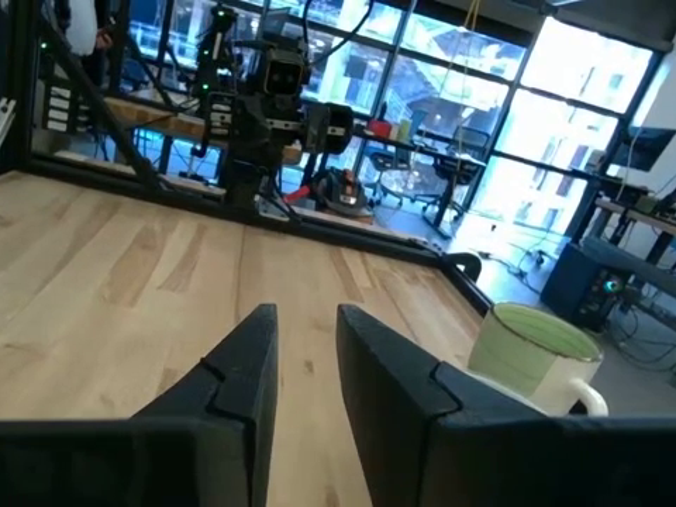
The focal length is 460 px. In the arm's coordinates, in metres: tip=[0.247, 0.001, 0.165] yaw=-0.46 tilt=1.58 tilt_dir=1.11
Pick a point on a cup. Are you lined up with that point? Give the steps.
Cup: at (537, 357)
Going straight down, the gripper lands: below the picture
Error right in the picture ~ 0.212 m
Error up in the picture ~ 0.199 m
Picture right, in the arm's axes = (cos(yaw), sin(yaw)) = (cos(-0.46), sin(-0.46)) = (0.896, -0.444)
Picture up, in the arm's axes = (-sin(yaw), cos(yaw)) = (0.444, 0.896)
Move = error right * picture right + error up * picture up = 0.212 * (0.896, -0.444) + 0.199 * (0.444, 0.896) = (0.278, 0.084) m
New position = tip + move = (0.247, 0.001) + (0.278, 0.084) = (0.525, 0.085) m
Length of the move = sqrt(0.278**2 + 0.084**2) = 0.290 m
Lined up (within 0.02 m)? 0.290 >= 0.02, so no
